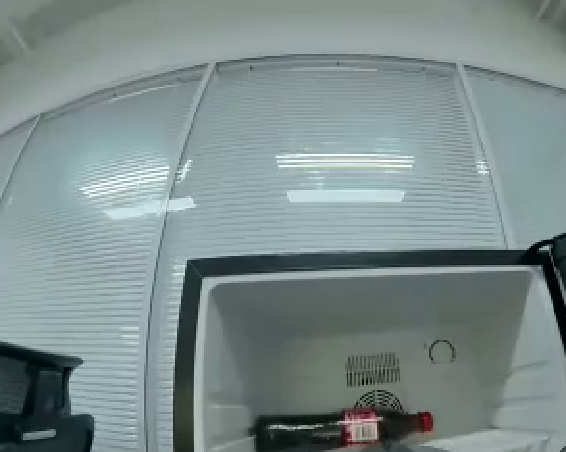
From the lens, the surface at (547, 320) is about 214 millimeters away.
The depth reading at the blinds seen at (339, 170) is 979 millimeters.
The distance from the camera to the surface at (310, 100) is 1174 millimeters.
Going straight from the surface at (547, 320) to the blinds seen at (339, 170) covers 821 millimeters.
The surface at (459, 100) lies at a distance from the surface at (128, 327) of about 1466 millimeters.
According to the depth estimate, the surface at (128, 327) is 868 millimeters from the camera.
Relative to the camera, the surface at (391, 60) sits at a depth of 1215 millimeters.
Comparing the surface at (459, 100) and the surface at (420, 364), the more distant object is the surface at (459, 100).
